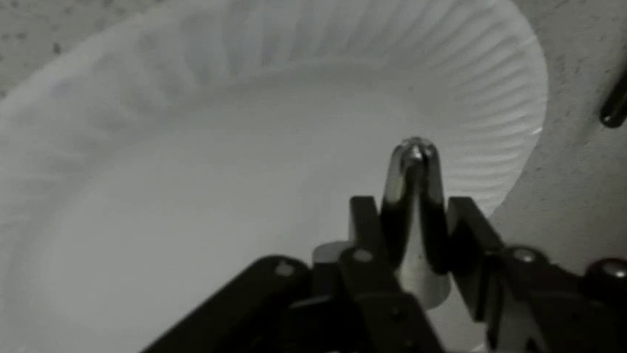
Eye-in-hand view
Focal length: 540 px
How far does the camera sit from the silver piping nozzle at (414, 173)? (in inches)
6.0 in.
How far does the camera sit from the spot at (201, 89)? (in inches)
5.1 in.
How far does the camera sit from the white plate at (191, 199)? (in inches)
6.4 in.
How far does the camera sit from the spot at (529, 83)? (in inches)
6.9 in.
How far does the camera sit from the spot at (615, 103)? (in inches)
9.3 in.
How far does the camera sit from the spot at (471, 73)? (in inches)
6.4 in.
